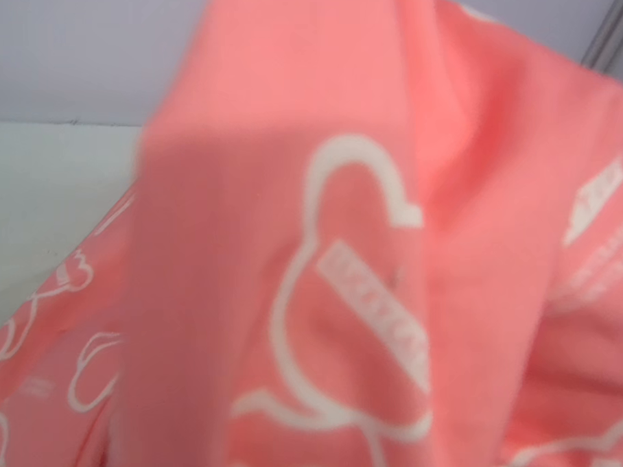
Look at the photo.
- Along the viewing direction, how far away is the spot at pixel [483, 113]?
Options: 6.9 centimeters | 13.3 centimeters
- 6.9 centimeters
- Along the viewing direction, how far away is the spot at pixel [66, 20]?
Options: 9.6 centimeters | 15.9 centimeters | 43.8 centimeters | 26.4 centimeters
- 43.8 centimeters
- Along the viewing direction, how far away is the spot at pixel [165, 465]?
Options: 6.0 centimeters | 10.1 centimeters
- 6.0 centimeters
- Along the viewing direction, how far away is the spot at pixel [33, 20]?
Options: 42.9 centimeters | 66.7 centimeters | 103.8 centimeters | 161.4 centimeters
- 42.9 centimeters
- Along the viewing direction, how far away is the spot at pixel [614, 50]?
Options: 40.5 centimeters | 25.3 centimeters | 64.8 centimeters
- 64.8 centimeters
